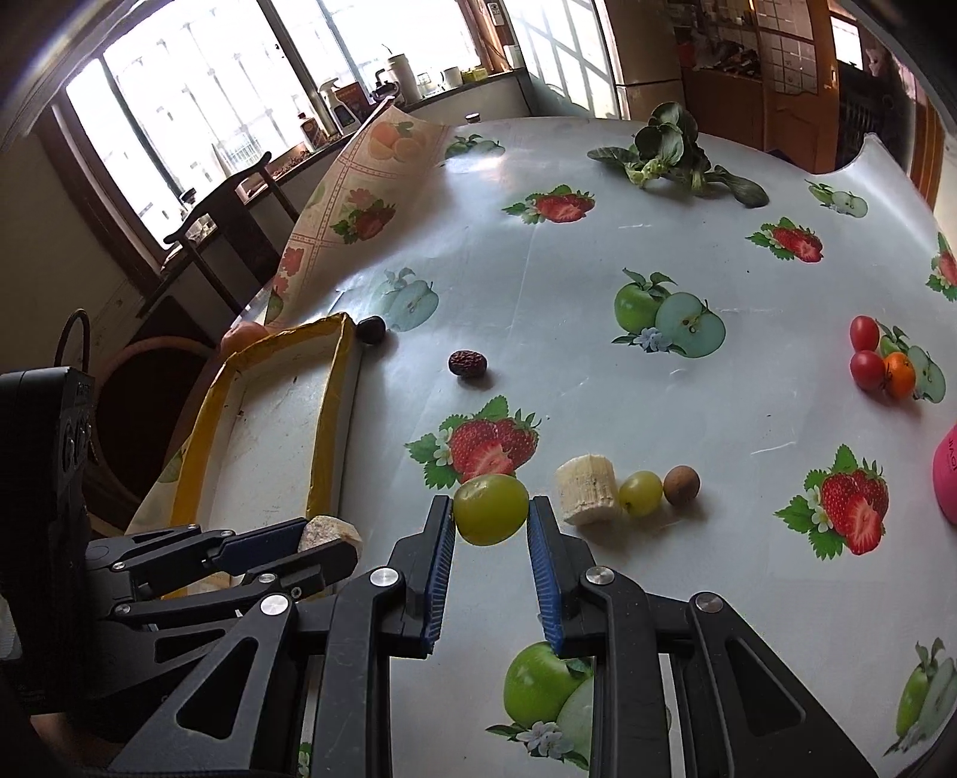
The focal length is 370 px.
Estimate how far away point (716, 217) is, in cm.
28.3
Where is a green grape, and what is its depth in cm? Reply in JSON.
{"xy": [490, 506], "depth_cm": 11.4}
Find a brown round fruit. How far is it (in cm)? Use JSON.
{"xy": [682, 485], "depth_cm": 17.5}
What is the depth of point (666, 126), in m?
0.29
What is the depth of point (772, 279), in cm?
23.6
